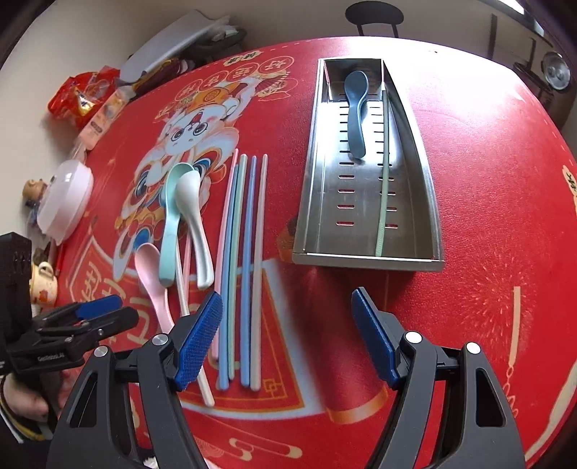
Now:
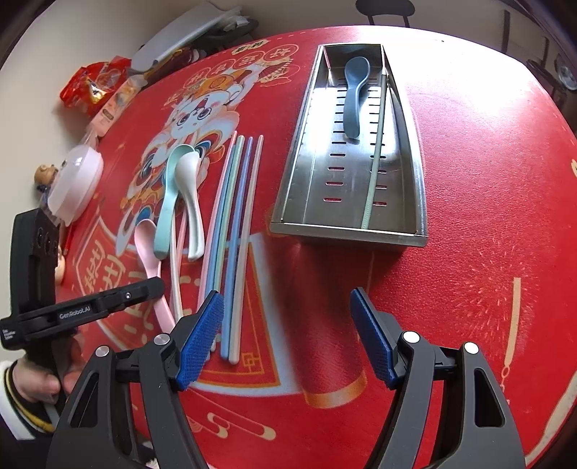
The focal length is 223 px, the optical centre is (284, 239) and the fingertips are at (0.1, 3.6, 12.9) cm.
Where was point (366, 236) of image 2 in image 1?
[385, 264]
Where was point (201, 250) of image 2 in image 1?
[211, 278]
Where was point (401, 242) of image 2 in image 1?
[419, 268]
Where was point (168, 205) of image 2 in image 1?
[171, 229]
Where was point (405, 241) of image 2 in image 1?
[423, 267]
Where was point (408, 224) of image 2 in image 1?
[421, 247]
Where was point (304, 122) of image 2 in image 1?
[315, 143]
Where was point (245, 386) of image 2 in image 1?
[268, 410]
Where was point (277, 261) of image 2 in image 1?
[294, 288]
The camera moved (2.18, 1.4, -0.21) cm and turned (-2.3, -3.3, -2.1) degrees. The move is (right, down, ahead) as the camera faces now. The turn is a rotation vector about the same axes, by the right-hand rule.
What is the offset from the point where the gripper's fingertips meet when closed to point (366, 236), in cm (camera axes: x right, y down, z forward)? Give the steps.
In image 1: (385, 264)
Lens distortion: too large to triangulate
Estimated depth ≈ 12.0 cm
Right of the camera ≈ 4.6 cm
Down from the camera ≈ -0.2 cm
From the fingertips = (right, down, depth) − fingertips = (4.6, -0.2, 12.0) − (0.1, 3.6, 12.9) = (4.5, -3.8, -0.9) cm
Between the fingers? no
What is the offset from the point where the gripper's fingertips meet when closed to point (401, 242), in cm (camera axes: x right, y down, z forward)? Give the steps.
In image 1: (419, 268)
Lens distortion: too large to triangulate
Estimated depth ≈ 11.2 cm
Right of the camera ≈ 6.5 cm
Down from the camera ≈ 0.1 cm
From the fingertips = (right, down, depth) − fingertips = (6.5, 0.1, 11.2) − (0.1, 3.6, 12.9) = (6.4, -3.5, -1.7) cm
Between the fingers? no
